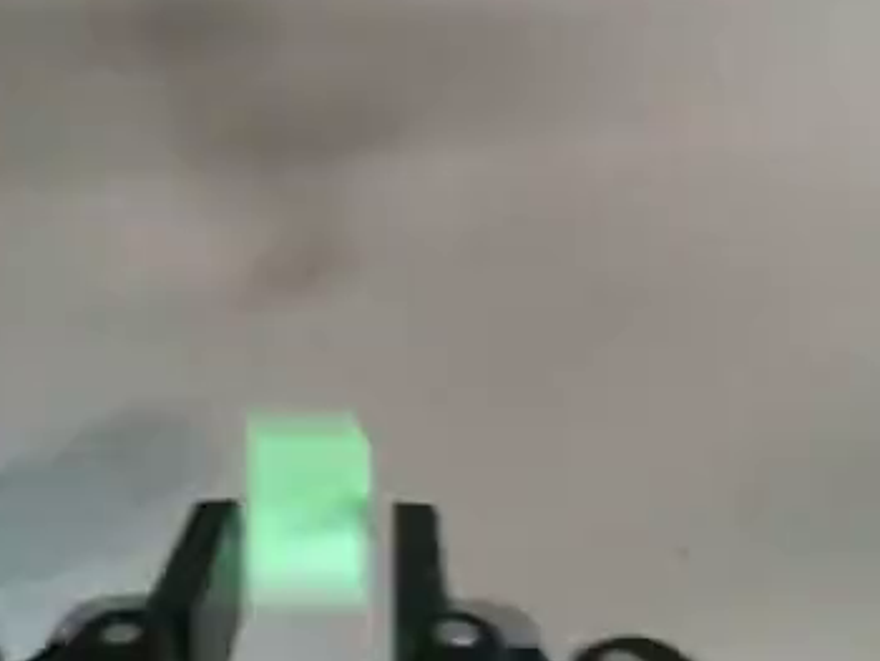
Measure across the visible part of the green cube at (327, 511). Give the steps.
Physical size ≈ 2.0 cm
Edges: (245, 511), (373, 511)
Size in the image = 373 − 245 = 128 px
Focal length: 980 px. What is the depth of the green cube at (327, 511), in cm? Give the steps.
Distance from the camera = focal length × physical size / size in the image = 980 × 2.0 / 128 = 15.3 cm
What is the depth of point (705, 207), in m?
0.214
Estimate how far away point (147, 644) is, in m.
0.107
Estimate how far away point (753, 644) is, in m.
0.285
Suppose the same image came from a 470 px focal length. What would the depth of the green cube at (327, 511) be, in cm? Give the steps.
Distance from the camera = focal length × physical size / size in the image = 470 × 2.0 / 128 = 7.3 cm
